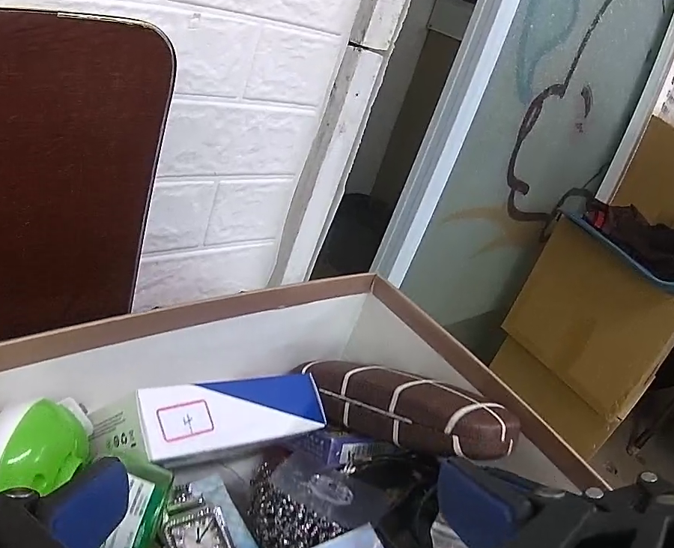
Prompt: how far is pixel column 664, row 438 from pixel column 239, row 323 in real life
Roughly is fine.
Response: 176 centimeters

Prompt: camera to pixel column 189, row 187 distance pls
Roughly is fine.
Response: 48 centimeters

Prompt: Give me the depth of pixel column 521, row 362. Roughly is fine.
Response: 112 centimeters

Prompt: Could you check which is nearer to the camera, pixel column 240, row 503 or pixel column 664, row 438?
Response: Pixel column 240, row 503

Prompt: Is pixel column 239, row 323 set back farther from the camera than pixel column 22, row 532? (Y/N)
Response: Y

Prompt: Find the distance between pixel column 650, row 263 and the camera. Roughly is fine.
Response: 87 centimeters

